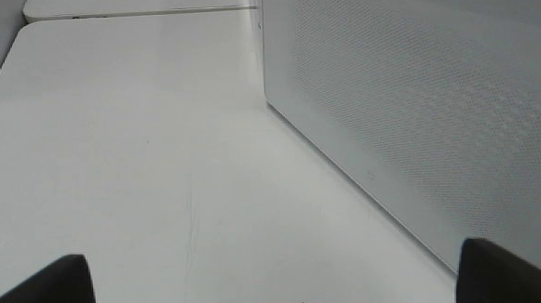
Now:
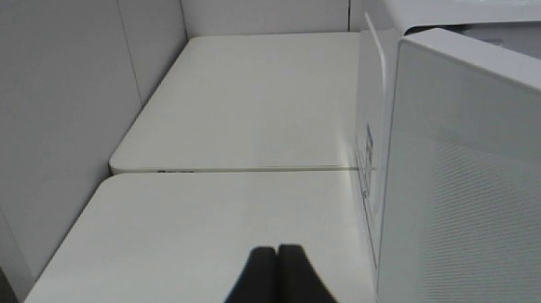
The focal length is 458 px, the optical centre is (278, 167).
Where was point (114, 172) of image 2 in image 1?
[29, 20]
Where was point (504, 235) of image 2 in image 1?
[330, 19]
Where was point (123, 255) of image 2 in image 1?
[54, 87]
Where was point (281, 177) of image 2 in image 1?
[189, 17]
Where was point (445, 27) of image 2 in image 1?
out of view
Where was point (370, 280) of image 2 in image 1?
[263, 90]
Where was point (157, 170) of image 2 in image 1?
[71, 17]
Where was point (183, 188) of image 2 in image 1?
[99, 31]
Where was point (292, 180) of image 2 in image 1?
[199, 20]
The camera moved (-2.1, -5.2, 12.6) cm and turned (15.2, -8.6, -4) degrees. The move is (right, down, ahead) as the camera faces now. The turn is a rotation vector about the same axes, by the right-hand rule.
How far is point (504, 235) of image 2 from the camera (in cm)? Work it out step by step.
Same point in image 1: (330, 19)
Lens distortion: small
Corrected for the turn = (330, 19) rotated by (-15.2, 8.6, 4) degrees = (403, 149)
Disparity in x = 403 - 504 = -101 px
Pixels from centre = 403 - 278 = 125 px
Depth = (focal length * move right - pixels from centre * move ahead) / disparity = (458 * (-2.1) - 125 * 12.6) / (-101) = (-961.8 - 1575) / (-101) = -2536.8 / (-101) = 25.1 cm
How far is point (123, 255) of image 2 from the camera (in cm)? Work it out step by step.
Same point in image 1: (54, 87)
Lens distortion: small
Corrected for the turn = (54, 87) rotated by (-15.2, 8.6, 4) degrees = (138, 199)
Disparity in y = 199 - 255 = -56 px
Pixels from centre = 199 - 167 = 32 px
Depth = (focal length * move down - pixels from centre * move ahead) / disparity = (458 * (-5.2) - 32 * 12.6) / (-56) = (-2381.6 - 403.2) / (-56) = -2784.8 / (-56) = 49.7 cm
